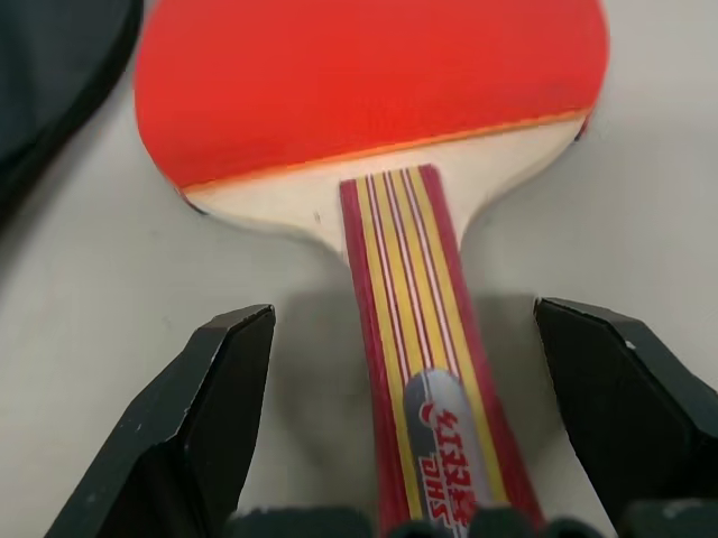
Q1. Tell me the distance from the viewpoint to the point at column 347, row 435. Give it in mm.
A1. roughly 100 mm

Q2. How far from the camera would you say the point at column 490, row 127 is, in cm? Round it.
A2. roughly 11 cm

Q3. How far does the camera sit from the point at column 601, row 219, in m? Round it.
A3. roughly 0.12 m

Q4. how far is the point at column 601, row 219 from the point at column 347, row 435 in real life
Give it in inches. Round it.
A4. roughly 3 in

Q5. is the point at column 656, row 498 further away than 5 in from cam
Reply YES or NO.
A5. NO

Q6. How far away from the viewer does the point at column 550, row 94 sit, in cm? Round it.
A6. roughly 12 cm

